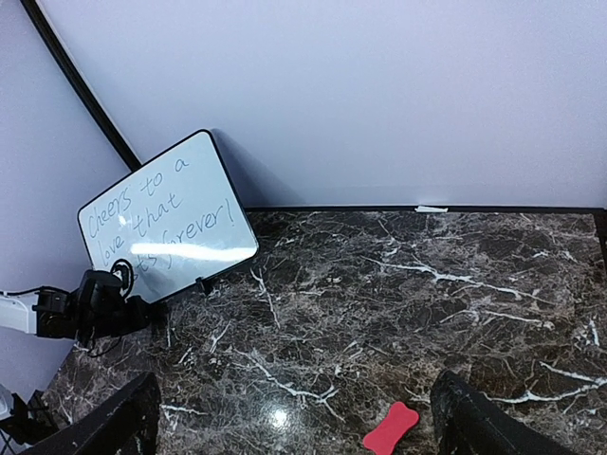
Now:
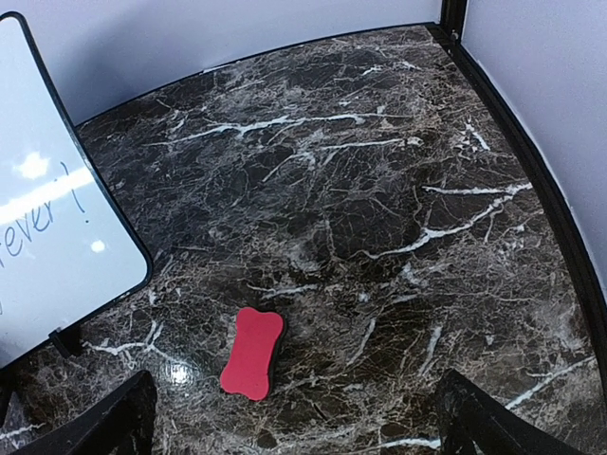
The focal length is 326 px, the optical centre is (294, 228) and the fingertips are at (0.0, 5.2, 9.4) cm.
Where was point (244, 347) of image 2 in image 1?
[387, 425]
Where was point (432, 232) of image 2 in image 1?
[531, 395]
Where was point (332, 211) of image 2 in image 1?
[476, 360]
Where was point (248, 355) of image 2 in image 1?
[387, 431]
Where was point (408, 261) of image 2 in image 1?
[508, 409]
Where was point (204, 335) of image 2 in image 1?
[363, 407]
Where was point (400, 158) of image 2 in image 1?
[534, 336]
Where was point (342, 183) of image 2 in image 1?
[490, 342]
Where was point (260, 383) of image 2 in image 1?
[386, 449]
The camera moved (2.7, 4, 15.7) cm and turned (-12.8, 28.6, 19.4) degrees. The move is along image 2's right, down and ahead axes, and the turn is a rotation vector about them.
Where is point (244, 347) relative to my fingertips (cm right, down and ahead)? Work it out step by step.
Match in image 1: (387, 425)
Lens distortion: too large to triangulate
Estimated depth ≈ 23.5 cm
Right of the camera ≈ -3.8 cm
Down from the camera ≈ 9.1 cm
From the fingertips = (right, down, depth) − fingertips = (-3.8, 9.1, 23.5) − (0.0, 5.2, 9.4) = (-3.8, 3.9, 14.1) cm
Would the fingertips close on that exact spot? no
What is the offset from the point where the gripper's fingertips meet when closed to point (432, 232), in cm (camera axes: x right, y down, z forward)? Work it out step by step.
Match in image 1: (531, 395)
Lens distortion: too large to triangulate
Estimated depth ≈ 26.4 cm
Right of the camera ≈ 11.8 cm
Down from the camera ≈ 0.4 cm
From the fingertips = (right, down, depth) − fingertips = (11.8, 0.4, 26.4) − (0.0, 5.2, 9.4) = (11.8, -4.8, 17.0) cm
Would the fingertips close on that exact spot? no
